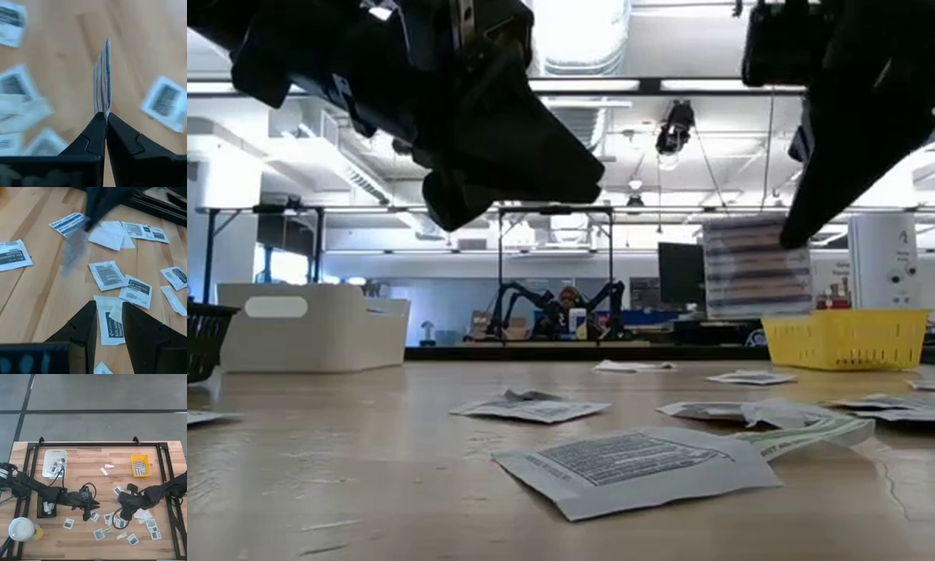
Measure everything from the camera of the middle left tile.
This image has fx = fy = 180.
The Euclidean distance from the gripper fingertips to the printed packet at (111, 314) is 5 inches.
